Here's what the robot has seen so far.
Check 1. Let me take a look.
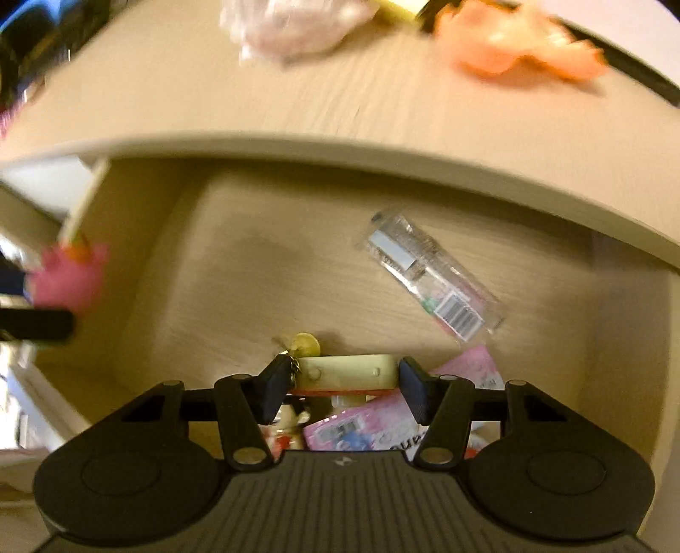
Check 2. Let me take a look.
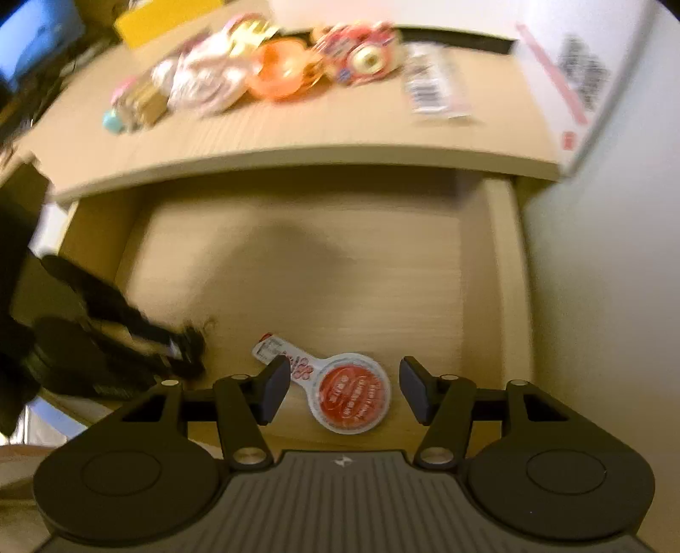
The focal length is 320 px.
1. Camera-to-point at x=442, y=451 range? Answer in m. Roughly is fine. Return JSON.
{"answer_m": 0.06}
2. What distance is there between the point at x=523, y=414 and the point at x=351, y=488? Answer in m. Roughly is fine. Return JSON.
{"answer_m": 0.05}
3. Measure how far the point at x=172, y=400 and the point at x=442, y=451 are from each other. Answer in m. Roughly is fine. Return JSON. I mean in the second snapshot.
{"answer_m": 0.07}
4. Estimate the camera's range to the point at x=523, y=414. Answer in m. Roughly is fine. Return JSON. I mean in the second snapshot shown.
{"answer_m": 0.07}
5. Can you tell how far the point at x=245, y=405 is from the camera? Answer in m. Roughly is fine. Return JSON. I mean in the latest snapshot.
{"answer_m": 0.08}
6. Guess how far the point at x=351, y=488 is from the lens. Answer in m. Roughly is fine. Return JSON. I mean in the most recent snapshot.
{"answer_m": 0.05}
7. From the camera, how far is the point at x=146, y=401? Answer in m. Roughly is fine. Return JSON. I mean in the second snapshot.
{"answer_m": 0.07}
